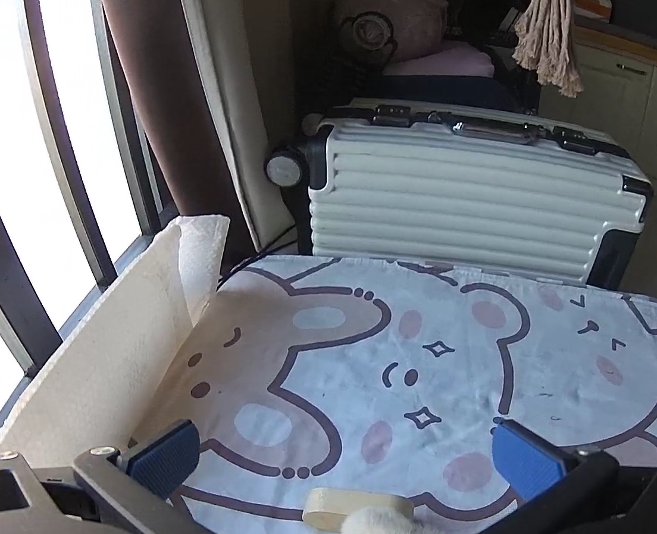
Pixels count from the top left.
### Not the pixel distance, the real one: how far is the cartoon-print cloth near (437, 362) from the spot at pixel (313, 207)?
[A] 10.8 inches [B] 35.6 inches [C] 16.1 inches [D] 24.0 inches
[A] 10.8 inches

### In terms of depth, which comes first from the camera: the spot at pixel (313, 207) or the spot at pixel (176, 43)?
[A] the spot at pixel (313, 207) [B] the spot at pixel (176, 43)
[B] the spot at pixel (176, 43)

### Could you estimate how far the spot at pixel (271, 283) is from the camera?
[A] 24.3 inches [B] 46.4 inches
[A] 24.3 inches

